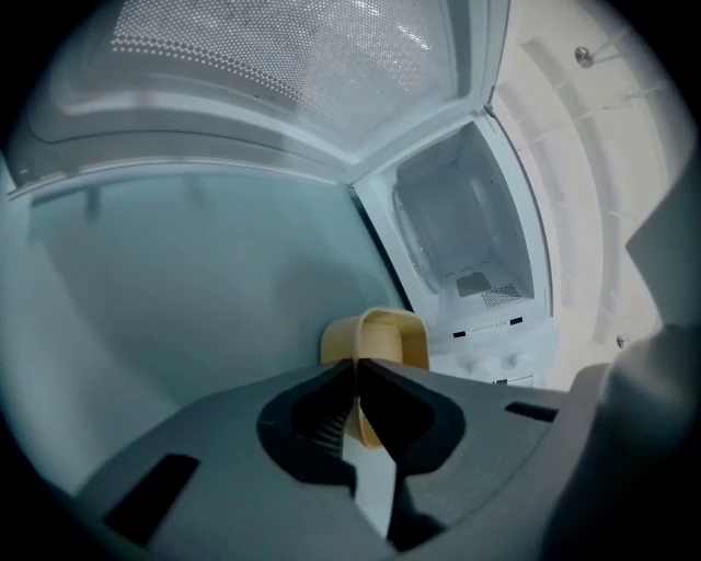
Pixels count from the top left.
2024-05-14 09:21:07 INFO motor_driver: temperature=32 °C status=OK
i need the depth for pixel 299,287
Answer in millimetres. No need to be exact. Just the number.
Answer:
146
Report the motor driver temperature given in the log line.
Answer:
The motor driver temperature is 32 °C.
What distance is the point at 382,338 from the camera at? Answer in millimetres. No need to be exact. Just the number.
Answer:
188
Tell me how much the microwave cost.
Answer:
Can't tell from the photo.
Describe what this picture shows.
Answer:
A gripper with black fingertips holds a pale yellow container in front of a white microwave with its door open.
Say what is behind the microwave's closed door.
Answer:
The microwave's door is open, not closed.
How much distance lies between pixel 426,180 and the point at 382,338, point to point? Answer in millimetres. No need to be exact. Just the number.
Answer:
430
